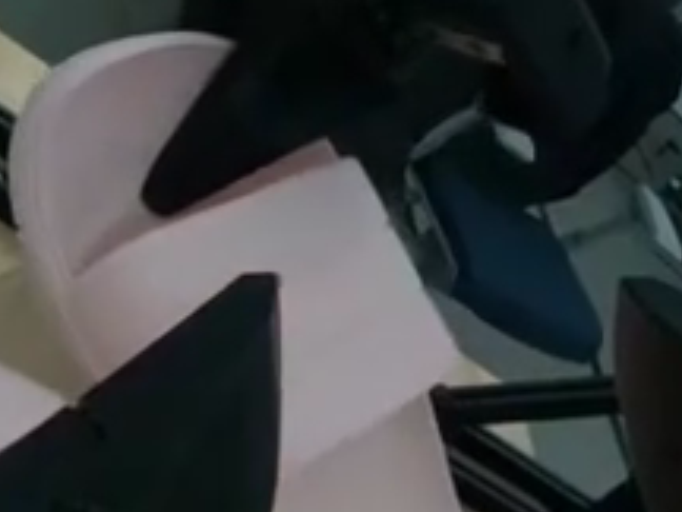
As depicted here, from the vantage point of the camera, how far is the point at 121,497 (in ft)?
0.21

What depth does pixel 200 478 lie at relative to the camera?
0.07 meters

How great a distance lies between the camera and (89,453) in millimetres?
70

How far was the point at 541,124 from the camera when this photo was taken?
26.0 cm

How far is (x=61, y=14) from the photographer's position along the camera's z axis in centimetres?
257.4

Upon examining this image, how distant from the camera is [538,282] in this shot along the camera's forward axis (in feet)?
7.58

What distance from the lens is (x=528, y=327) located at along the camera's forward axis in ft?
7.17

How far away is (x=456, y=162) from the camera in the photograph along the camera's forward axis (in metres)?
2.37
